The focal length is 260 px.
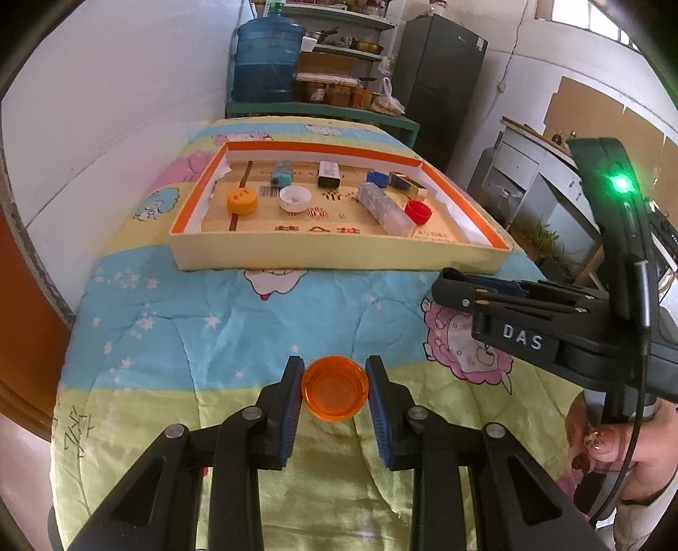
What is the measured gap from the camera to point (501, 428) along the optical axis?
0.064 m

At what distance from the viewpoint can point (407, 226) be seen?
0.741 feet

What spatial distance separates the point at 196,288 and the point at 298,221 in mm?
111

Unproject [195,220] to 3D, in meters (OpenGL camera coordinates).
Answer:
(-0.121, 0.065, -0.194)

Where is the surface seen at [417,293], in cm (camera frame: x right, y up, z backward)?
(6.3, 0.3, -19.6)

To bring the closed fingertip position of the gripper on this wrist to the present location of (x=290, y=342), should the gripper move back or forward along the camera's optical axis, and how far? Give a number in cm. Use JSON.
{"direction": "forward", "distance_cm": 1.9}

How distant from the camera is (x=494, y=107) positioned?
4.755 ft

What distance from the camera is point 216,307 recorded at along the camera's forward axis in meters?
0.154

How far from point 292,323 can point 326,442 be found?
74 millimetres

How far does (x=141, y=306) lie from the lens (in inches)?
5.56

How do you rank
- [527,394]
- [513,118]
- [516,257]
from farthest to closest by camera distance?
[513,118], [516,257], [527,394]

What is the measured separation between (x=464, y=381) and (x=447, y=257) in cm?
10.6

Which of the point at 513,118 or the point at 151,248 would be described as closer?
the point at 151,248

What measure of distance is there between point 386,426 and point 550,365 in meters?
0.069

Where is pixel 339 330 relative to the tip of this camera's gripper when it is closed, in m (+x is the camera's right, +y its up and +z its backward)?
(0.003, 0.014, -0.031)

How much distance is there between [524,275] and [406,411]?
281 mm

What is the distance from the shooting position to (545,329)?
74 mm

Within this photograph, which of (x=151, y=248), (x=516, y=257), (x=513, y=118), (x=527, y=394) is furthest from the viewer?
(x=513, y=118)

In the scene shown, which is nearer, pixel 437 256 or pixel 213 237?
pixel 213 237

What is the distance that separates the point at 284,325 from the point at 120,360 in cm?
11.0

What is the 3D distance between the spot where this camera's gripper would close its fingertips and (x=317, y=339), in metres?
0.028

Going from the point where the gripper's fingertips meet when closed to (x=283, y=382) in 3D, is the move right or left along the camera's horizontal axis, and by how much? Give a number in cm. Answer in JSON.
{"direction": "left", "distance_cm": 2.1}

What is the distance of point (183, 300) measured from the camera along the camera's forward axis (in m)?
0.152

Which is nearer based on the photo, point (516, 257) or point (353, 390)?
point (353, 390)

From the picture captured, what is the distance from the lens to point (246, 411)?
0.079 m

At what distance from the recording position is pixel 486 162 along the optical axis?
1.388m

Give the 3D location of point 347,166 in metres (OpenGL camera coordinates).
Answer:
(0.017, 0.190, -0.349)
